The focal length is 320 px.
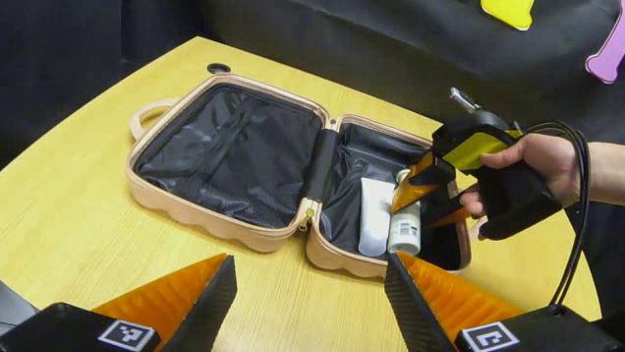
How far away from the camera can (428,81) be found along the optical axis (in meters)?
0.705

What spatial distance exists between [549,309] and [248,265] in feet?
1.010

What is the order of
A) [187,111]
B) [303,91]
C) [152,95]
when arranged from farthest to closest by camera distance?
[303,91] > [152,95] > [187,111]

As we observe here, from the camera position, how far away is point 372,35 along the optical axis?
0.640m

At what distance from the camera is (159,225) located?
327mm

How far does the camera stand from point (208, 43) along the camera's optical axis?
681 mm

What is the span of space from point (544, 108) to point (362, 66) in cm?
55.8

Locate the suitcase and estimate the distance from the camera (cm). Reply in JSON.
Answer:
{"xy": [165, 205], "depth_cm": 30.6}

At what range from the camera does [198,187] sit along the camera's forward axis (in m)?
0.329

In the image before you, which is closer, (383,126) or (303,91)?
(383,126)

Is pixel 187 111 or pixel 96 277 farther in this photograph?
pixel 187 111

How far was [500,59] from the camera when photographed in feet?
2.034

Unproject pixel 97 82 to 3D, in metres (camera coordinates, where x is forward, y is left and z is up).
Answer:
(0.683, 0.607, 0.268)

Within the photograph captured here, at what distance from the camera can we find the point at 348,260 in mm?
327

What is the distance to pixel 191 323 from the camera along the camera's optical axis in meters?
0.090

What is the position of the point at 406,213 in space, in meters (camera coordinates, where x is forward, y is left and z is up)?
(0.393, -0.121, -0.059)

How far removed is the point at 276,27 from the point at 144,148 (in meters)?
0.508

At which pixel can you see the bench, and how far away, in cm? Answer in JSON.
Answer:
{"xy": [68, 234], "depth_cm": 26.5}

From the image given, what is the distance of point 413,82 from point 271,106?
16.20 inches
